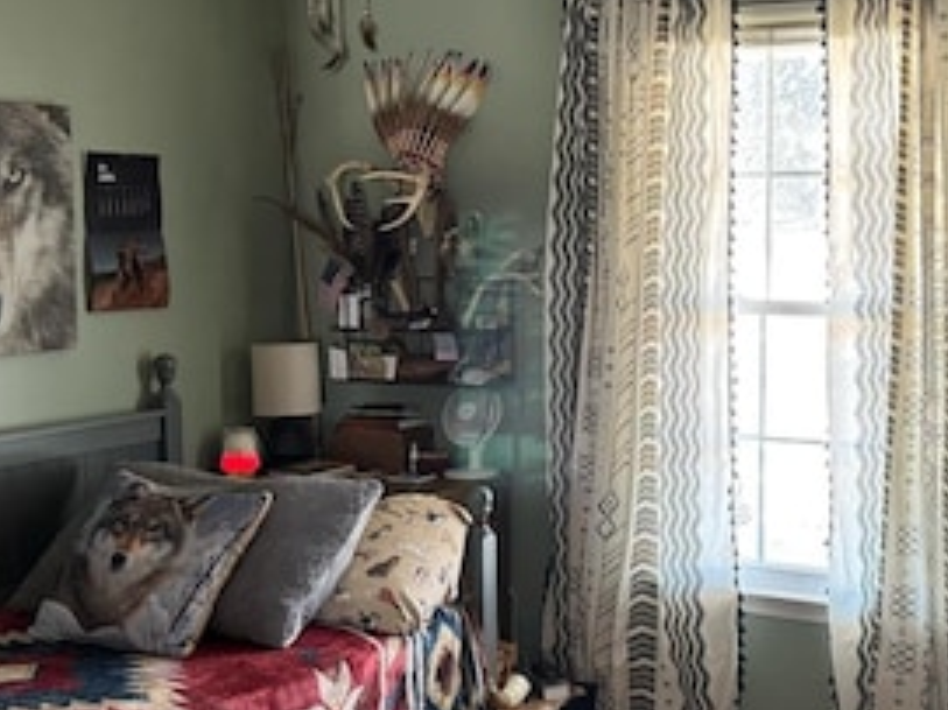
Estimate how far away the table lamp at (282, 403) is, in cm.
450.0
